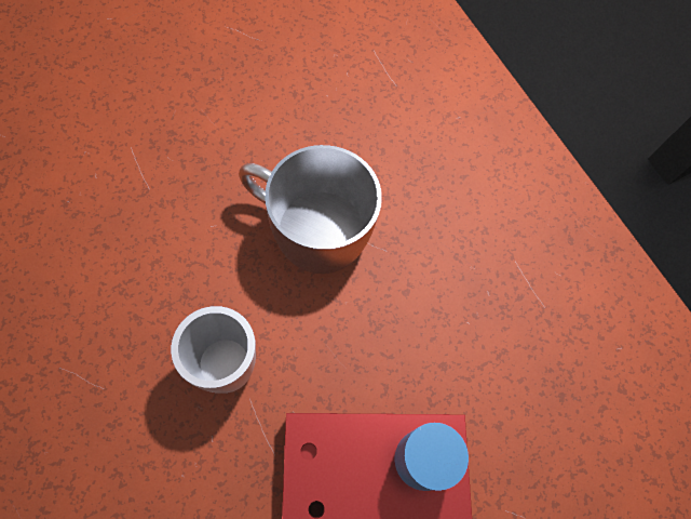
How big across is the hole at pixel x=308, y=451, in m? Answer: about 0.012 meters
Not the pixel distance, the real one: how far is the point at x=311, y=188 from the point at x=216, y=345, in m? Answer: about 0.156 meters
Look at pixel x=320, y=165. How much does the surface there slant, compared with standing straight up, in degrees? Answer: about 3 deg
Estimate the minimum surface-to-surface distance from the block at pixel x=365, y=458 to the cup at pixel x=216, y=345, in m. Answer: about 0.038 meters
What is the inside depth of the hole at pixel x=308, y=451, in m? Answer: about 0.009 meters
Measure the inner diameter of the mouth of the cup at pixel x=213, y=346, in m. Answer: about 0.048 meters
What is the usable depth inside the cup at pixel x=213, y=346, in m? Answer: about 0.058 meters
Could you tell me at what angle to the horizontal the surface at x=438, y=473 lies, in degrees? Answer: about 0 deg
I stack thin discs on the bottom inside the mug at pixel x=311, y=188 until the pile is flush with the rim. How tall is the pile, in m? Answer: about 0.065 meters
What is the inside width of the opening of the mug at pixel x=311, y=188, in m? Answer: about 0.083 meters
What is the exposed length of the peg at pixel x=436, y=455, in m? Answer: about 0.048 meters
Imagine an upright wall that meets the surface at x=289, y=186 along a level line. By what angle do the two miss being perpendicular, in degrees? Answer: about 85 deg
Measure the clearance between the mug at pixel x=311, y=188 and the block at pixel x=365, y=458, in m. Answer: about 0.113 meters
